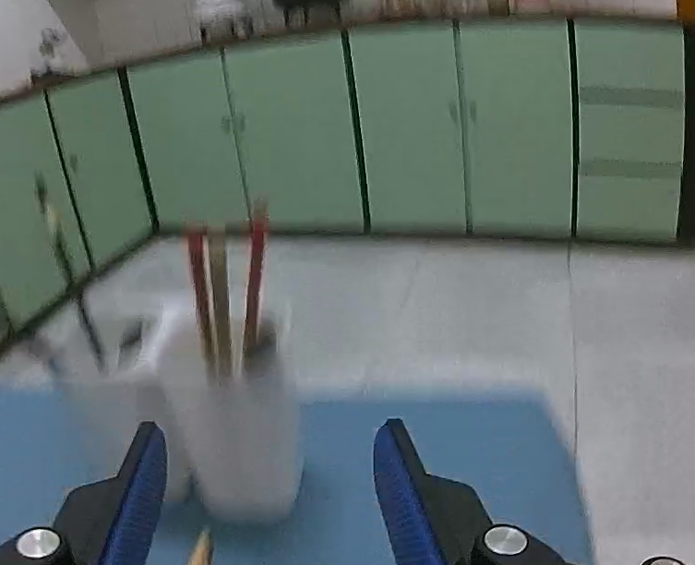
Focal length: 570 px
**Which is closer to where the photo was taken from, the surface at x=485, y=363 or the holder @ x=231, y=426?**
It looks like the holder @ x=231, y=426 is nearer.

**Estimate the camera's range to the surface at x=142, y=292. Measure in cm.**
It's roughly 187.1 centimeters from the lens.

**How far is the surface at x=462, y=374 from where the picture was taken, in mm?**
About 1288 millimeters.

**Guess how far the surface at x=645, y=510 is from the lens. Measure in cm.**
It's about 85.4 centimeters away.

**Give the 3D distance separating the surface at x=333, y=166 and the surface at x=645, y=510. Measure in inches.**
Estimated: 58.8 inches.

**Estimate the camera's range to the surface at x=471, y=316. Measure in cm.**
Around 152.4 centimeters.

